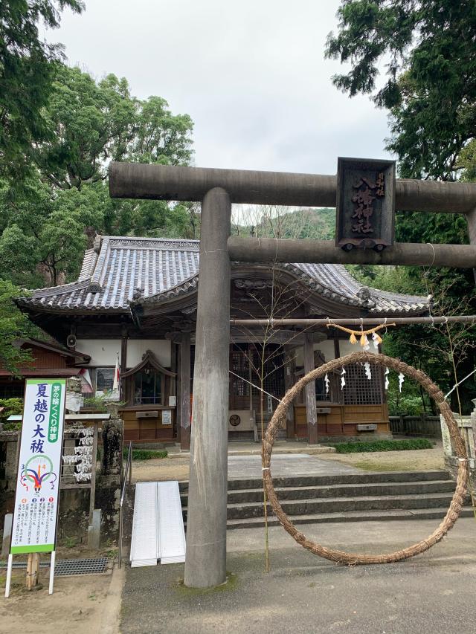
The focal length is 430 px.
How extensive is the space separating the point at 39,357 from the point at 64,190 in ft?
45.8

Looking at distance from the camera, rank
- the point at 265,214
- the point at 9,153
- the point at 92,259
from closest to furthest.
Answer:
the point at 9,153, the point at 92,259, the point at 265,214

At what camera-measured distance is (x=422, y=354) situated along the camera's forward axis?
1762cm

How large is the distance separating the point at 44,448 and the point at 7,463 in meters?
2.20

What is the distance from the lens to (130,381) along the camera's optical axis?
13211mm

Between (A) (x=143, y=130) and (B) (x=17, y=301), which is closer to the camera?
(B) (x=17, y=301)

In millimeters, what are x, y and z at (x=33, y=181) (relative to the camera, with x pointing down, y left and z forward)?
(-5852, 8827, 18609)

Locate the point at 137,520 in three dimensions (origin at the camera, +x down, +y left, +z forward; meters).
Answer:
(2.87, 1.41, 6.07)

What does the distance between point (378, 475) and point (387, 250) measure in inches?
179

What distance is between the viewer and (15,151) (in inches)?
295

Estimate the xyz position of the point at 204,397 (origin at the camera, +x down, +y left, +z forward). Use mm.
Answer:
(905, 373, 4848)

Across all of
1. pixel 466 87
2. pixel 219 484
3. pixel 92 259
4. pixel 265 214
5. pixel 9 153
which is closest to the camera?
pixel 219 484

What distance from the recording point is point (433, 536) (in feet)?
16.1

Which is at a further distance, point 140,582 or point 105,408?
point 105,408

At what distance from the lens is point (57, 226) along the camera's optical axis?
20.8m

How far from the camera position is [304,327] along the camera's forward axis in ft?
42.6

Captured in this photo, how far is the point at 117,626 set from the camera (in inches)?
151

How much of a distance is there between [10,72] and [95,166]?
21538 millimetres

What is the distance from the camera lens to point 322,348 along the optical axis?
1465cm

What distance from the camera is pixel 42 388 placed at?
204 inches

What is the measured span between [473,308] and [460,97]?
7.21m

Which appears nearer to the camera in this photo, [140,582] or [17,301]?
[140,582]

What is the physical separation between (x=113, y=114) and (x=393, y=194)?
84.9 ft
